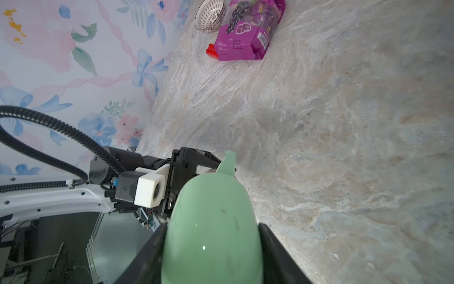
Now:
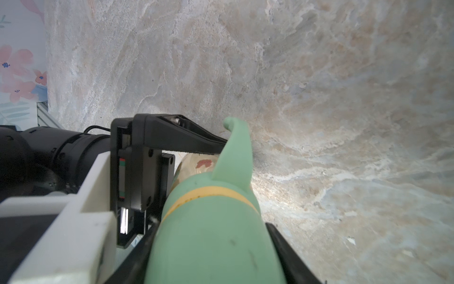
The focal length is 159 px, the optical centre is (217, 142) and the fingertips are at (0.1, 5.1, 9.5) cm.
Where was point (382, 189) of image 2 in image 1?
[348, 218]
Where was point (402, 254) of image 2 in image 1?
[367, 266]
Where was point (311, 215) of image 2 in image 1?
[309, 236]
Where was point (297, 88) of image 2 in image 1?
[296, 157]
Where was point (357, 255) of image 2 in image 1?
[341, 268]
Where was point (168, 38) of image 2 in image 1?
[227, 123]
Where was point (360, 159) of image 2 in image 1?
[333, 198]
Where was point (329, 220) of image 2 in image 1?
[320, 240]
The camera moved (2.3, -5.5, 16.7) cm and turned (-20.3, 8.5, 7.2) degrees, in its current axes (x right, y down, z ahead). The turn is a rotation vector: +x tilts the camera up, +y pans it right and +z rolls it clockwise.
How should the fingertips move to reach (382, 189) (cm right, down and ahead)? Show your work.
Same point in image 1: (348, 218)
Lens distortion: small
Without the rotation = (348, 218) rotated by (20.3, -8.5, -7.2) degrees = (308, 140)
Parallax in x = 308 − 382 = -74 px
Pixels from centre = 308 − 217 = 91 px
Depth = (focal length × move right − pixels from centre × move ahead) / parallax = (159 × 2.3 − 91 × 16.7) / (-74) = (365.7 − 1519.7) / (-74) = -1154 / (-74) = 15.6 cm
Right of the camera ≈ 16.3 cm
Down from the camera ≈ 4.4 cm
From the fingertips = (right, down, depth) − fingertips = (16.3, 4.4, 15.6) − (0.1, 5.1, 9.5) = (16.2, -0.7, 6.1) cm
Between the fingers? no
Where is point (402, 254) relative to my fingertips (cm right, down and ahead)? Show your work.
Same point in image 1: (367, 266)
Lens distortion: small
Without the rotation = (367, 266) rotated by (20.3, -8.5, -7.2) degrees = (318, 172)
Parallax in x = 318 − 402 = -84 px
Pixels from centre = 318 − 217 = 101 px
Depth = (focal length × move right − pixels from centre × move ahead) / parallax = (159 × 2.3 − 101 × 16.7) / (-84) = (365.7 − 1686.7) / (-84) = -1321 / (-84) = 15.7 cm
Right of the camera ≈ 18.3 cm
Down from the camera ≈ 10.3 cm
From the fingertips = (right, down, depth) − fingertips = (18.3, 10.3, 15.7) − (0.1, 5.1, 9.5) = (18.2, 5.2, 6.2) cm
Between the fingers? no
